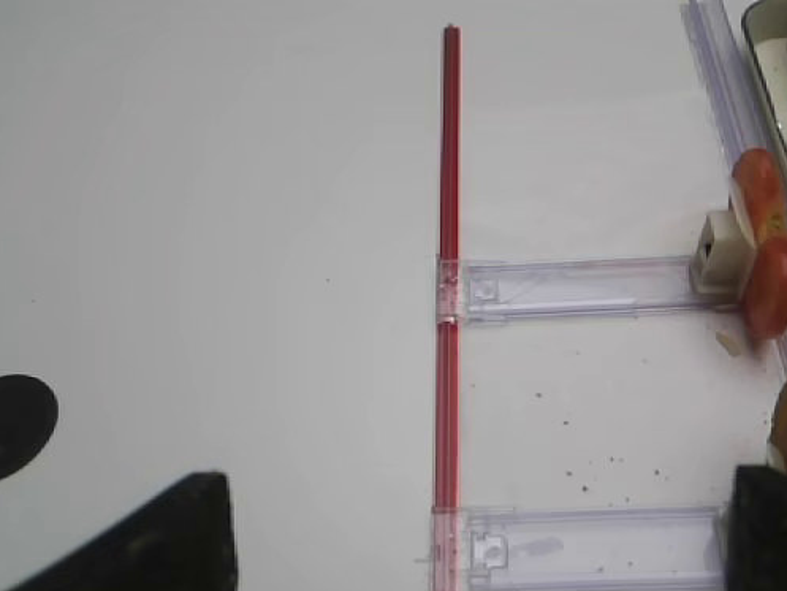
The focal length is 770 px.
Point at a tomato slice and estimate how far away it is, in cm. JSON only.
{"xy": [771, 289], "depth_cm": 34.2}
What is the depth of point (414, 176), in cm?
45.9
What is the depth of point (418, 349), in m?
0.392
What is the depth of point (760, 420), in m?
0.358
